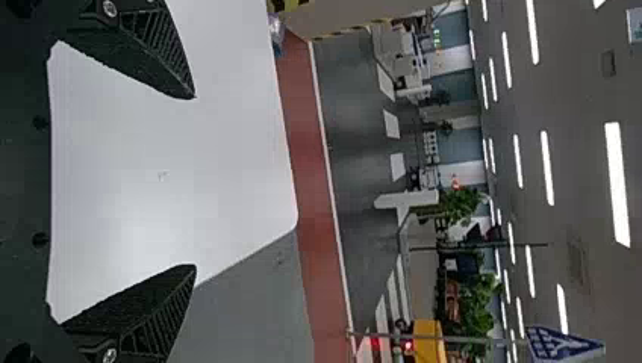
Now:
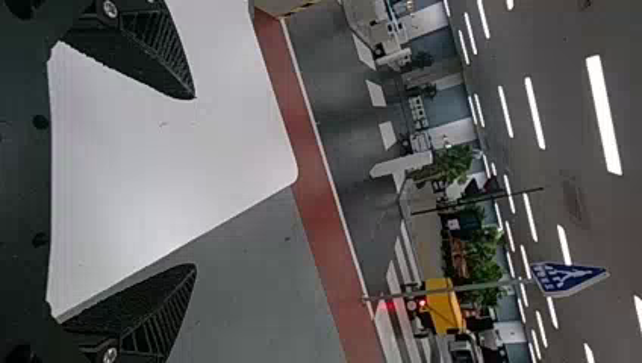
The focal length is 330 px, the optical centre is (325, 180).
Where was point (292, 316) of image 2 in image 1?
[272, 343]
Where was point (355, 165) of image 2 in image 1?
[359, 193]
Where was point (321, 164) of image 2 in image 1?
[326, 189]
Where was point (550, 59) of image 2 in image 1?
[569, 118]
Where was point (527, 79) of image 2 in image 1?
[543, 133]
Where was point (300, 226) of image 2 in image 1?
[295, 250]
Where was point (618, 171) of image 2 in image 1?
[626, 243]
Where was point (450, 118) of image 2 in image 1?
[462, 158]
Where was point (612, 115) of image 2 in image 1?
[626, 185]
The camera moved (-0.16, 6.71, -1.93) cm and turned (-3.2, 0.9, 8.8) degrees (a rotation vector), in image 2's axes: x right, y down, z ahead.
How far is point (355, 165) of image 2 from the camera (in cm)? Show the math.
Match in image 1: (359, 193)
Lens distortion: small
With the camera's turn undone = (359, 193) rotated by (3.2, -0.9, -8.8) degrees = (354, 170)
Parallax in y = 170 − 165 = 5 px, too small to triangulate
Depth ≈ 424.4 cm
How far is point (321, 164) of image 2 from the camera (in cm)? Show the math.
Match in image 1: (326, 189)
Lens distortion: small
With the camera's turn undone = (326, 189) rotated by (3.2, -0.9, -8.8) degrees = (321, 171)
Parallax in y = 171 − 164 = 7 px, too small to triangulate
Depth ≈ 317.2 cm
